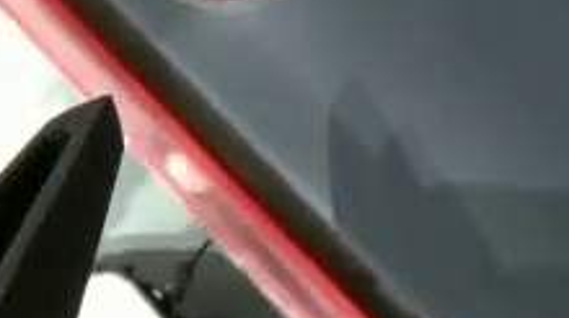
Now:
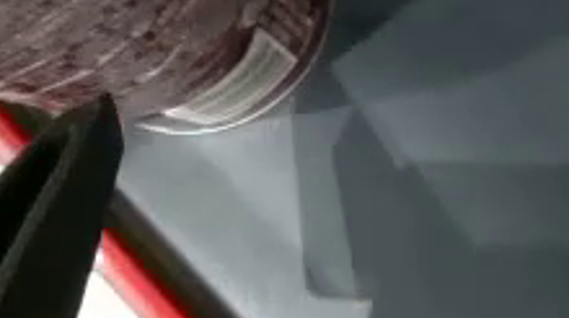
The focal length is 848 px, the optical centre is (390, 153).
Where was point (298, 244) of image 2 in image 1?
[333, 106]
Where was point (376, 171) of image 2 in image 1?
[402, 41]
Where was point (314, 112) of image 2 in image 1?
out of view
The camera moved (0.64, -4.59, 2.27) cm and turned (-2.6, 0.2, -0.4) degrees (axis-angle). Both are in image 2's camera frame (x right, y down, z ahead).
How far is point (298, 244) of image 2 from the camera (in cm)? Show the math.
Same point in image 1: (333, 106)
Lens distortion: small
With the camera's turn undone = (333, 106) rotated by (2.6, -0.2, 0.4) degrees = (330, 67)
Disparity in y = 67 - 244 = -177 px
Pixels from centre = 67 - 153 = -86 px
Depth = (focal length × move down - pixels from centre × move ahead) / disparity = (848 × (-4.59) - (-86) × 2.27) / (-177) = (-3892.32 - (-195.22)) / (-177) = -3697.1 / (-177) = 20.9 cm
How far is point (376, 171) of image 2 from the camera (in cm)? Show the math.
Same point in image 1: (402, 41)
Lens distortion: small
With the camera's turn undone = (402, 41) rotated by (2.6, -0.2, 0.4) degrees = (400, 2)
Disparity in y = 2 - 171 = -169 px
Pixels from centre = 2 - 153 = -151 px
Depth = (focal length × move down - pixels from centre × move ahead) / disparity = (848 × (-4.59) - (-151) × 2.27) / (-169) = (-3892.32 - (-342.77)) / (-169) = -3549.55 / (-169) = 21.0 cm
